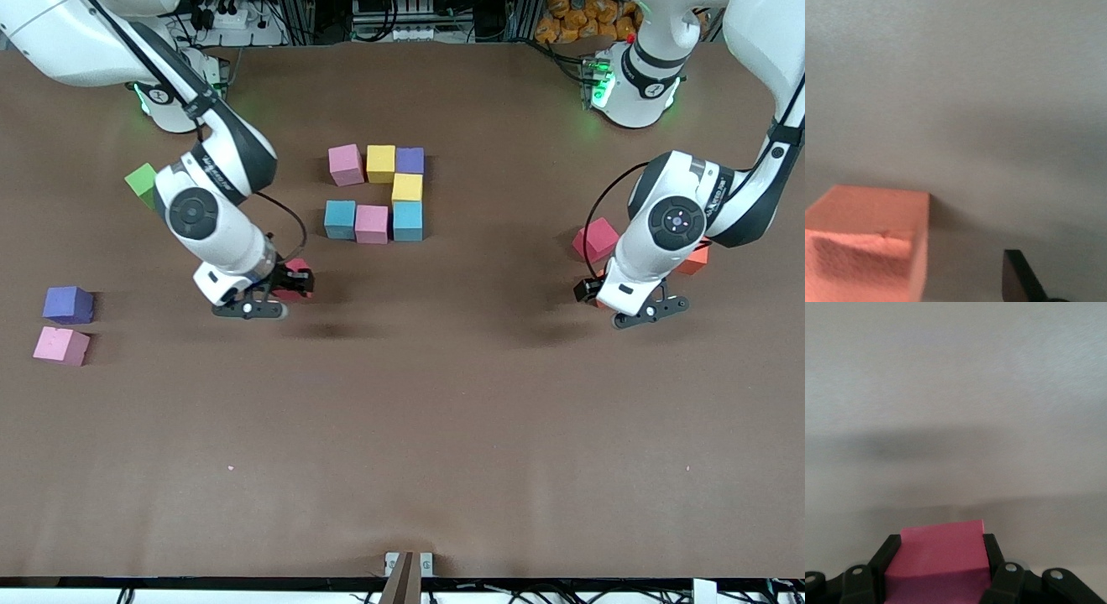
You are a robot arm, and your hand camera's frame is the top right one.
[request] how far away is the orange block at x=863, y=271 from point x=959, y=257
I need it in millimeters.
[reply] 79 millimeters.
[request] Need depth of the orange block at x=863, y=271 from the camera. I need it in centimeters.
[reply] 16 centimeters.
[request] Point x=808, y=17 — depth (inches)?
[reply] 7 inches.
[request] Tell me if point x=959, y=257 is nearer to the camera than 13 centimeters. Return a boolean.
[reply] False
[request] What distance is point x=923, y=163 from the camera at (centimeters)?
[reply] 21 centimeters.
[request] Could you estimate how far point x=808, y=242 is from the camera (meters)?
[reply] 0.16 meters.
